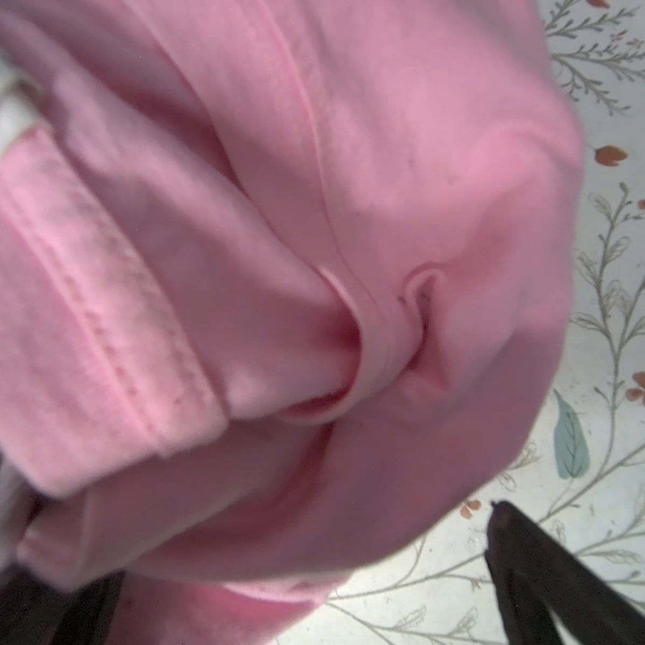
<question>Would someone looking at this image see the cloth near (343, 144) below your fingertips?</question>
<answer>no</answer>
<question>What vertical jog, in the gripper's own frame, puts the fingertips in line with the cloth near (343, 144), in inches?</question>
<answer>up 3.3</answer>
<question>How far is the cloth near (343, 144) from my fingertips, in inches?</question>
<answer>3.4</answer>
